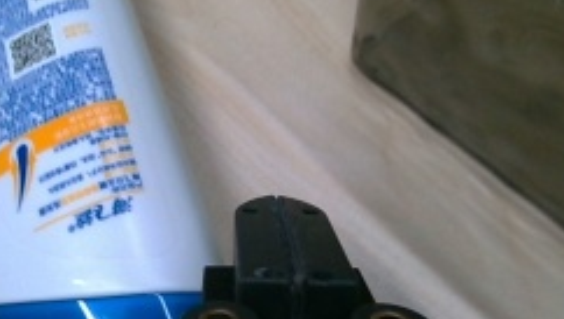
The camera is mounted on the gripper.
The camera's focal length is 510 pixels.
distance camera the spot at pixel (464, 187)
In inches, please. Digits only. 5.8
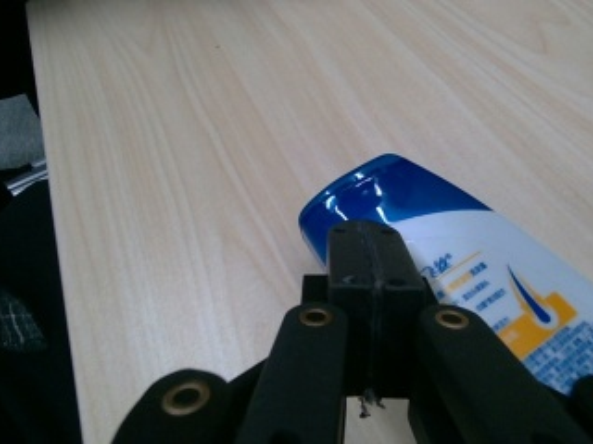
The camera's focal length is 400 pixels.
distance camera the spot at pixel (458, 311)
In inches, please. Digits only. 2.8
